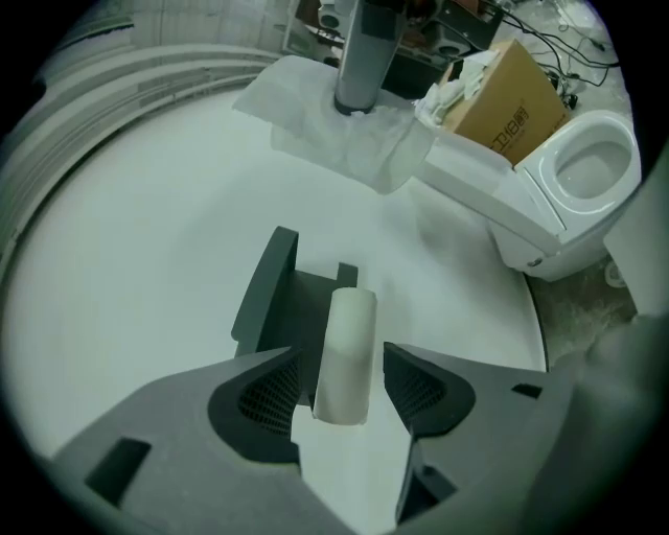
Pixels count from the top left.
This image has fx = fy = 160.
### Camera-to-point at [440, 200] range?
428 millimetres

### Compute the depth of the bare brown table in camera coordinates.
I can't tell, because I don't see any bare brown table.

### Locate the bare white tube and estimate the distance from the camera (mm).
[346, 349], 94 millimetres

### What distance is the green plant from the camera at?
This image doesn't seem to have a green plant in it.

